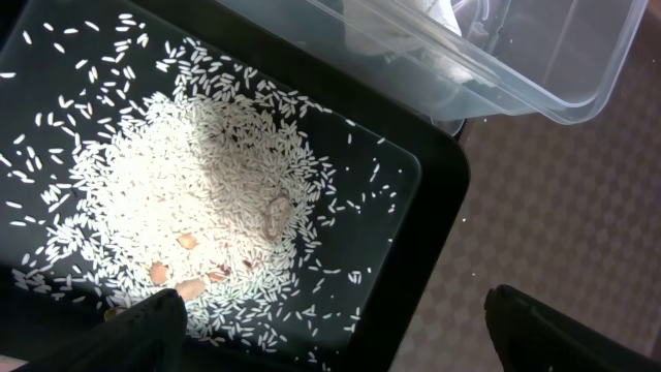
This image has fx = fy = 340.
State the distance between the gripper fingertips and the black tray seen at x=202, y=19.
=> 16.8 cm
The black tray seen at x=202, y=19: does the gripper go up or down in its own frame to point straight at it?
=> up
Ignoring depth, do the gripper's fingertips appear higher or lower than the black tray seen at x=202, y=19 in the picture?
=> lower
